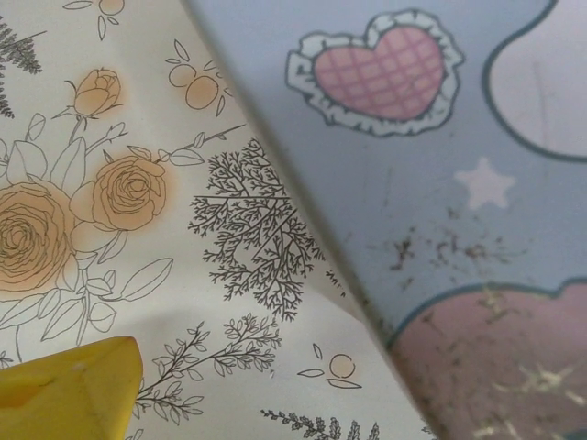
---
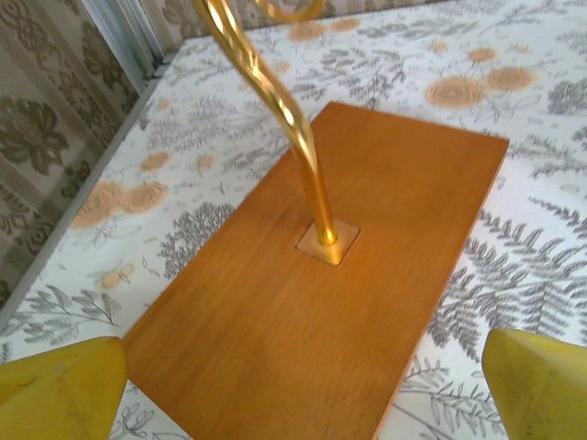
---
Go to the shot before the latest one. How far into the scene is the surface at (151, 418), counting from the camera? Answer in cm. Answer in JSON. {"value_cm": 11.0}
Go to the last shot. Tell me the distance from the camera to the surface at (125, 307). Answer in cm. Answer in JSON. {"value_cm": 20.6}
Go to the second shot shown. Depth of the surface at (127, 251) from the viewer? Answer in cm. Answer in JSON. {"value_cm": 23.2}
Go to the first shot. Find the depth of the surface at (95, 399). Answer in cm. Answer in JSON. {"value_cm": 7.6}
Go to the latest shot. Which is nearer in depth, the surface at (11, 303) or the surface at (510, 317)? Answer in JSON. {"value": "surface at (510, 317)"}
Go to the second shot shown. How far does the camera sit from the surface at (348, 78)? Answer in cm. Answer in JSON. {"value_cm": 30.5}
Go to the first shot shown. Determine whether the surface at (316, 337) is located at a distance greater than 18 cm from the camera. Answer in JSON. {"value": false}
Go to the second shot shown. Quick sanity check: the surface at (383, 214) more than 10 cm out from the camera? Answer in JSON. {"value": true}
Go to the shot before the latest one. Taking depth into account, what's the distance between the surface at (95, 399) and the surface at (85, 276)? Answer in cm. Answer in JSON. {"value_cm": 5.5}
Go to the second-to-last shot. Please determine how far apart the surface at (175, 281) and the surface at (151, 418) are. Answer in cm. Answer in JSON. {"value_cm": 4.2}
